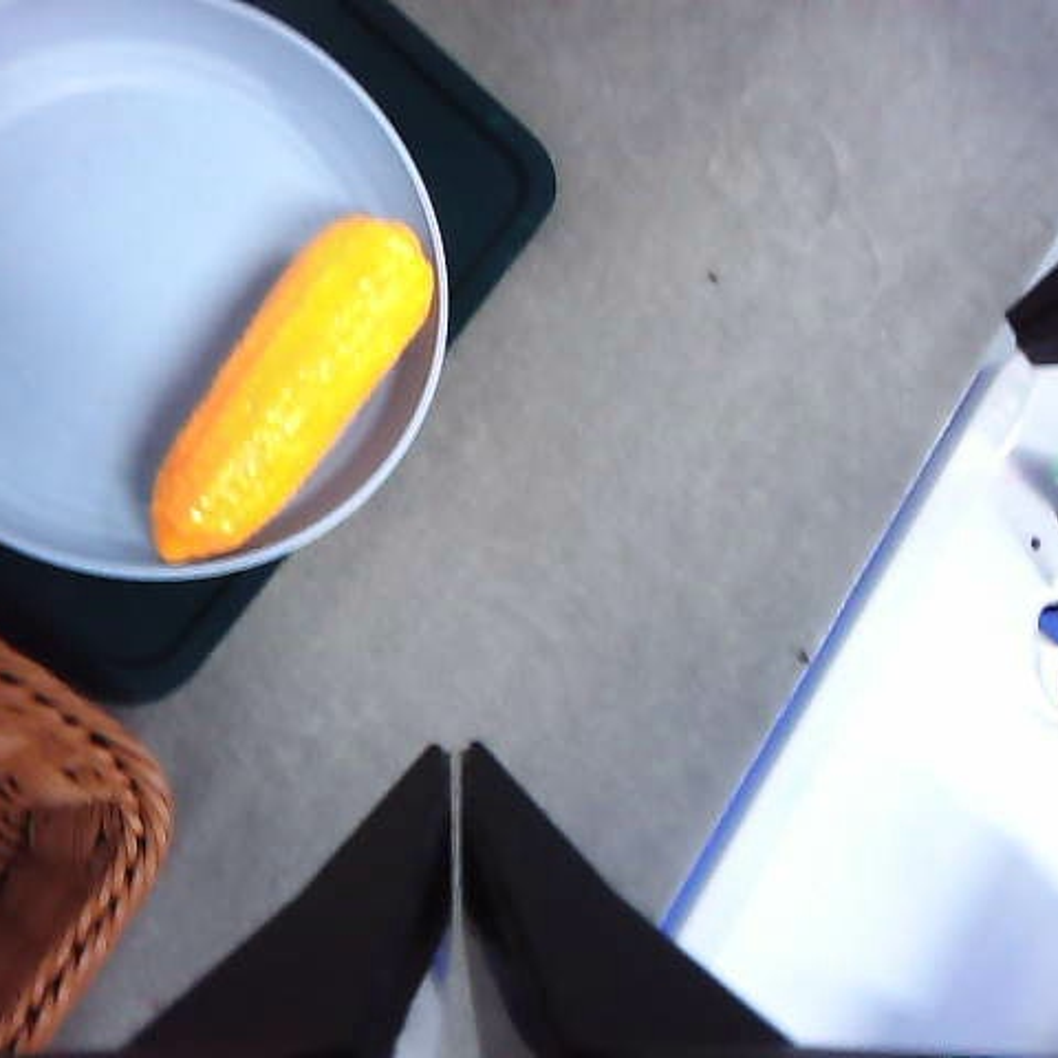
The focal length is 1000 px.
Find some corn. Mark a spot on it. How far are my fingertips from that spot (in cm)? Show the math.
Where the fingertips would meet: pixel (465, 770), depth ≈ 12.3 cm
Corn: pixel (336, 320), depth ≈ 33.1 cm
Forward = object depth − fingertip depth = 33.1 − 12.3 = 20.8 cm
Right of the fingertips ≈ -4.1 cm
Down from the fingertips ≈ -9.9 cm
Straight-line distance = √(forward² + right² + down²) = √(20.8² + (-4.1)² + (-9.9)²) = 23.4 cm
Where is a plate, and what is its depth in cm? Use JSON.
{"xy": [71, 188], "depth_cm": 35.8}
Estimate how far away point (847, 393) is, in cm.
44.3
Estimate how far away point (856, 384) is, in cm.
44.4
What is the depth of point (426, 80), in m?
0.401
